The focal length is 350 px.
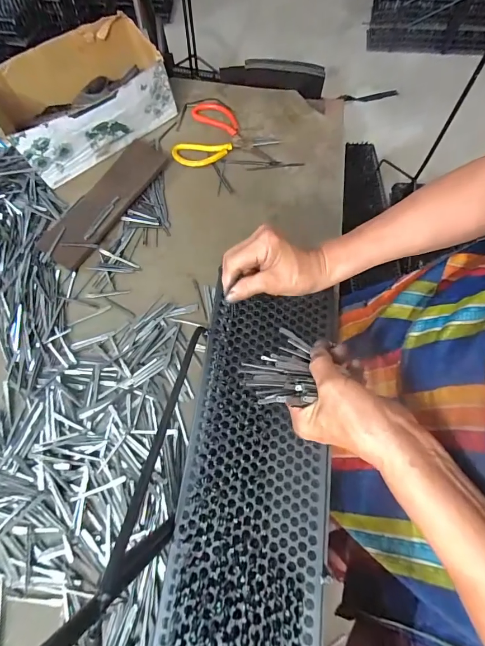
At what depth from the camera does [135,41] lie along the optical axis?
1.941 ft

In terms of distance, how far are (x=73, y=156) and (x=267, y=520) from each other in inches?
23.69

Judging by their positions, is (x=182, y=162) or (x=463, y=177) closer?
(x=463, y=177)

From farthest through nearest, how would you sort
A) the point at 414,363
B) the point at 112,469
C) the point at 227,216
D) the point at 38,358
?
1. the point at 227,216
2. the point at 38,358
3. the point at 112,469
4. the point at 414,363

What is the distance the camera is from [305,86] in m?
0.598

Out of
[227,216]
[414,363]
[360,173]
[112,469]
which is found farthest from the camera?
[360,173]

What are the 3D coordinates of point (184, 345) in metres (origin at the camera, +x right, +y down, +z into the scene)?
(-0.083, 0.027, 0.488)

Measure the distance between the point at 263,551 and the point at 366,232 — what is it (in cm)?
32.5

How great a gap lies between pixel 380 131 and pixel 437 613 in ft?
4.247

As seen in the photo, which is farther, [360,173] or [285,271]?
[360,173]

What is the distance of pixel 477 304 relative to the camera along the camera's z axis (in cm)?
34.7

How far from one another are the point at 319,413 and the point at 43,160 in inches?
22.38

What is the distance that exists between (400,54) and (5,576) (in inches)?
75.20

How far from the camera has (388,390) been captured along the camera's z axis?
1.467 feet

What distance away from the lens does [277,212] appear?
22.32 inches

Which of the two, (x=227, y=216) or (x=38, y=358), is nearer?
(x=38, y=358)

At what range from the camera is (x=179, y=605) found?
1.123 feet

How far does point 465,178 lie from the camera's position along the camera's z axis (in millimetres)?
337

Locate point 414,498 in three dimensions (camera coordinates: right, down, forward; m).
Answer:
(0.120, 0.120, 0.271)

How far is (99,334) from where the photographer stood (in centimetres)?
49.4

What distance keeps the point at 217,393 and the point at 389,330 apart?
0.234m

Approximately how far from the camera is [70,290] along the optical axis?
52.1 centimetres

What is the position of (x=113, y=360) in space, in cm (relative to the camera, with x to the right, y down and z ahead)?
(-18.0, 4.7, 47.9)
